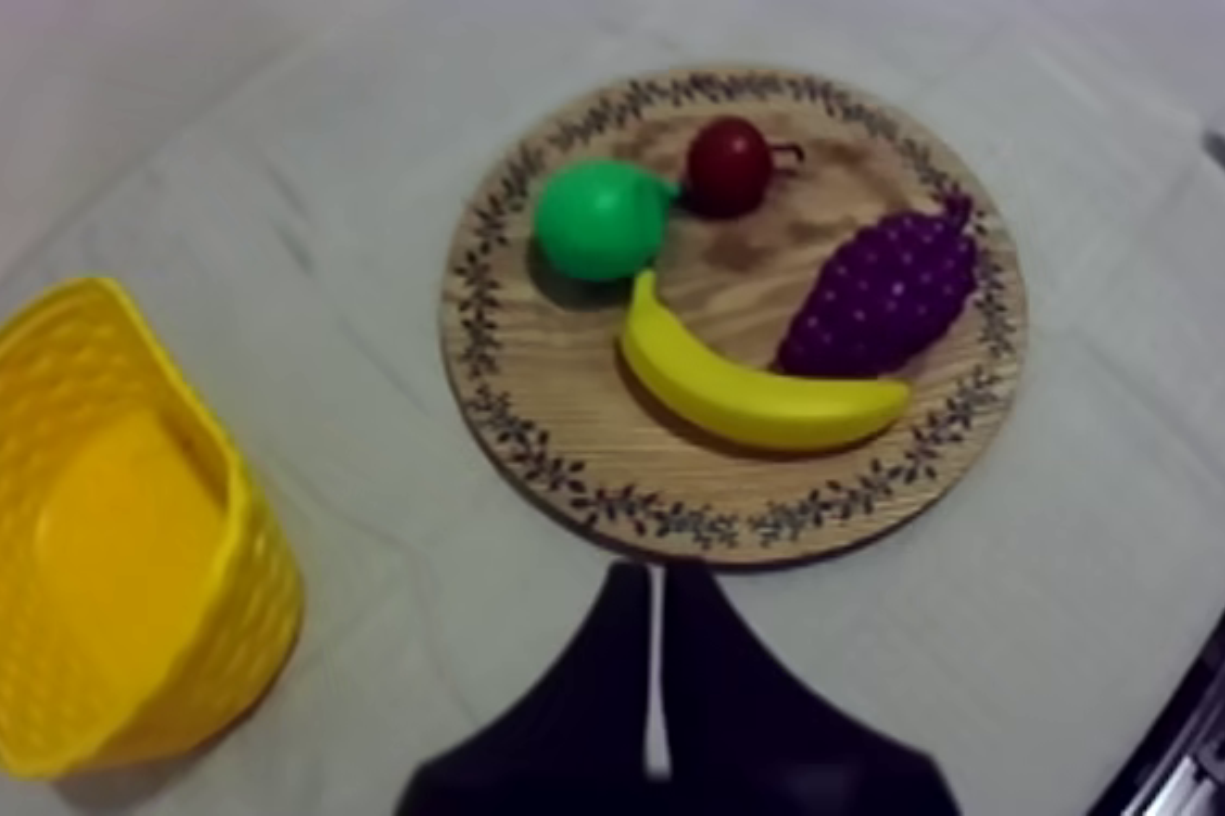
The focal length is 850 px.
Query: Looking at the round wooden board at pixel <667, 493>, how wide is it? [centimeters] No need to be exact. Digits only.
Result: 32
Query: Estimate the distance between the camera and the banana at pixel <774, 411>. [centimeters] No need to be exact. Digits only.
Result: 39
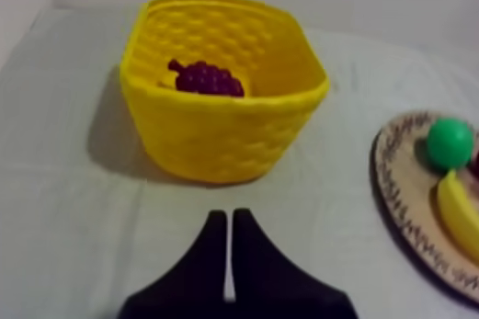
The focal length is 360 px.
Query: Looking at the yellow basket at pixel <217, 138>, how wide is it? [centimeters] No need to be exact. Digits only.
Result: 18
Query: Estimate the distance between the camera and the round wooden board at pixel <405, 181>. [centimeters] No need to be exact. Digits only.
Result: 38
